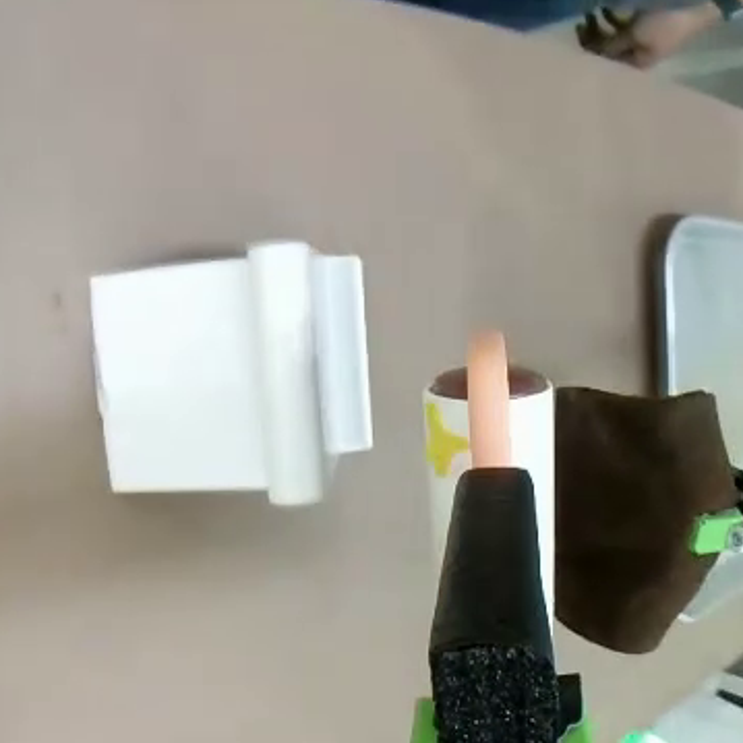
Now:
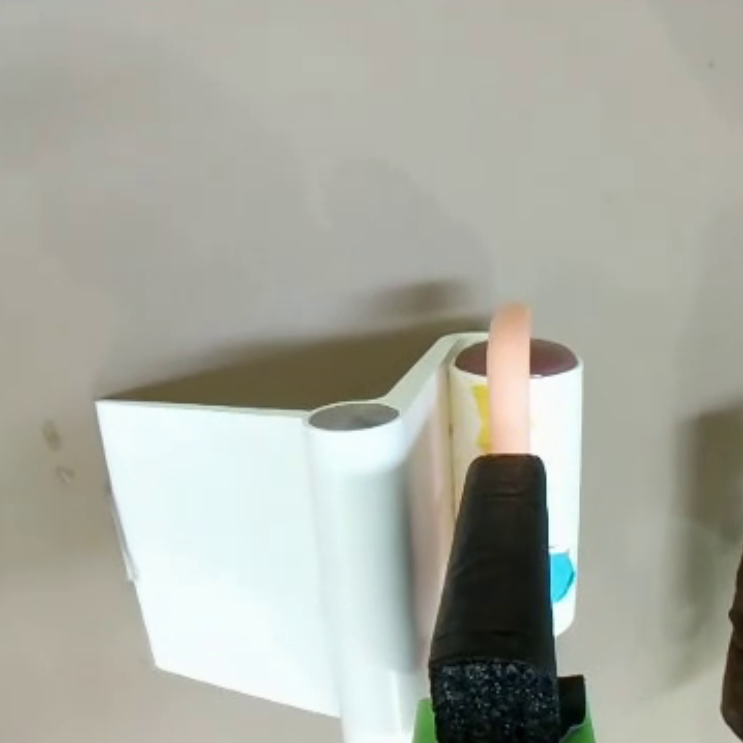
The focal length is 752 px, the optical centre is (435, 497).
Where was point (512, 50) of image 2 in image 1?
[354, 81]
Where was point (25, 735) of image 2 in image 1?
[4, 554]
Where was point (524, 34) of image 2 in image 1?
[362, 71]
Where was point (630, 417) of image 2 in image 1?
[444, 332]
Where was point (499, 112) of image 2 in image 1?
[346, 120]
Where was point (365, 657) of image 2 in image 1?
[283, 400]
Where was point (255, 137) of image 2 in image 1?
[198, 123]
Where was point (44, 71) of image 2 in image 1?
[73, 67]
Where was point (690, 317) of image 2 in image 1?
[482, 264]
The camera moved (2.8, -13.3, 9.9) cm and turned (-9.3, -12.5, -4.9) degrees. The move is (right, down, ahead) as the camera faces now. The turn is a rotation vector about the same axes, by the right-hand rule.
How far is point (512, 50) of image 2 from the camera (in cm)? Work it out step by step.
Match in image 1: (354, 81)
Lens distortion: too large to triangulate
Depth by eye ~ 24.1 cm
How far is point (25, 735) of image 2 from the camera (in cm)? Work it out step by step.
Match in image 1: (4, 554)
Lens distortion: too large to triangulate
Depth by eye ~ 25.0 cm
